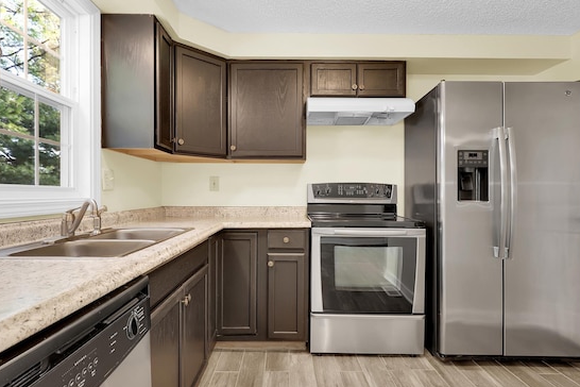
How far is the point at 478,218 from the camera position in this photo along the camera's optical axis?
2068 mm

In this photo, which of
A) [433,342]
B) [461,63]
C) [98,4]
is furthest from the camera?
[461,63]

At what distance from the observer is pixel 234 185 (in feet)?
9.18

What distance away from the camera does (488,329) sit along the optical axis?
2061 millimetres

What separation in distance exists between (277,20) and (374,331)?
2294 millimetres

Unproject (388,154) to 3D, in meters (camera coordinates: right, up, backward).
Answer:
(0.87, 0.34, -2.83)

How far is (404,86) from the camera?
8.23 feet

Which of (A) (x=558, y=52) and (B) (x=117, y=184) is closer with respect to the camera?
(B) (x=117, y=184)

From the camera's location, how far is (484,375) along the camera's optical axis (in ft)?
6.38

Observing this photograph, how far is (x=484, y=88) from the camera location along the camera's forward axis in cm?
209

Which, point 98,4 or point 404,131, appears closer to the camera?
point 98,4

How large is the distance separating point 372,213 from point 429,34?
146 cm

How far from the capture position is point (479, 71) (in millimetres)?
2801

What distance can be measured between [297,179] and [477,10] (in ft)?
5.71

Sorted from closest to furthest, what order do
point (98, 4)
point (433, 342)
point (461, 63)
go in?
point (98, 4), point (433, 342), point (461, 63)

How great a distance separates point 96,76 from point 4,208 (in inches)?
38.3

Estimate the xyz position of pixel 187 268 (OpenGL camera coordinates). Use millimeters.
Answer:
(-488, -357, -1473)

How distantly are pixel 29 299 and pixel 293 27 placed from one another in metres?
2.35

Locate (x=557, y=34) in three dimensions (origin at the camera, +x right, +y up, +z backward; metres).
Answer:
(2.05, 1.22, -2.49)

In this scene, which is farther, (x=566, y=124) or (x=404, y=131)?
(x=404, y=131)

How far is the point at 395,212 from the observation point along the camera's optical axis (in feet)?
9.00

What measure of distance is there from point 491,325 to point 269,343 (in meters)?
1.49

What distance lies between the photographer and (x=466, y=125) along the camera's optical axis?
6.83ft
